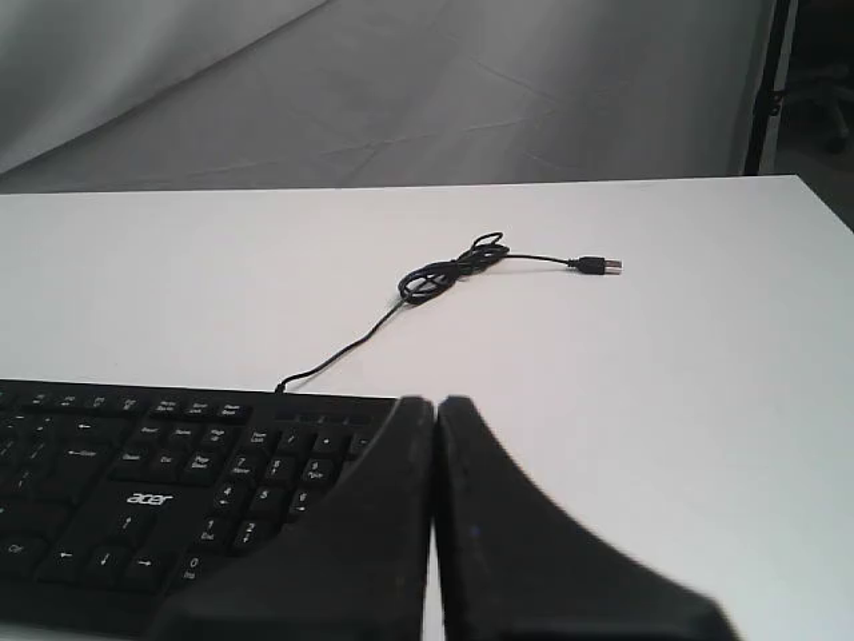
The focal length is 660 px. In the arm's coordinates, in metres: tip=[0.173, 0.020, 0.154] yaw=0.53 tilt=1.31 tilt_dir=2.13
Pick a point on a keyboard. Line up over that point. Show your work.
Keyboard: at (146, 502)
Where the gripper would land: below the picture
Offset right in the picture: about -0.148 m
Offset up in the picture: about 0.126 m
Picture right, in the arm's axes = (cos(yaw), sin(yaw)) = (cos(0.53), sin(0.53)) = (0.863, 0.506)
Picture up, in the arm's axes = (-sin(yaw), cos(yaw)) = (-0.506, 0.863)
Move = offset right * picture right + offset up * picture up = -0.148 * (0.863, 0.506) + 0.126 * (-0.506, 0.863) = (-0.191, 0.034) m
Goal = tip + move = (0.173, 0.020) + (-0.191, 0.034) = (-0.018, 0.054) m
Distance to move = sqrt((-0.191)^2 + 0.034^2) = 0.194 m
Lined up before the move (within 0.02 m)? 0.194 >= 0.02, so no
